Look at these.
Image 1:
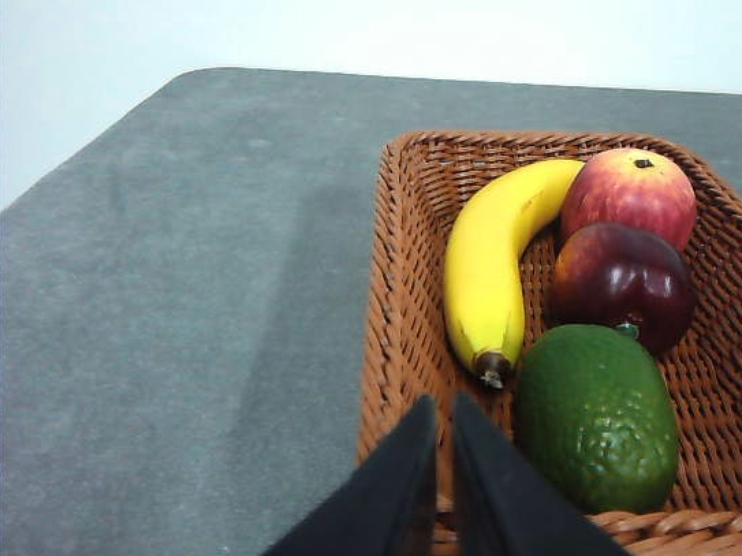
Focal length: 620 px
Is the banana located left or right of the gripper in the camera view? right
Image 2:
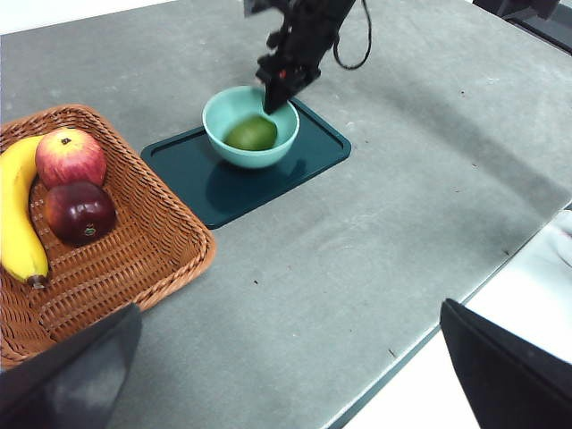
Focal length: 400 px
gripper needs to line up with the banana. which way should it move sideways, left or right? left
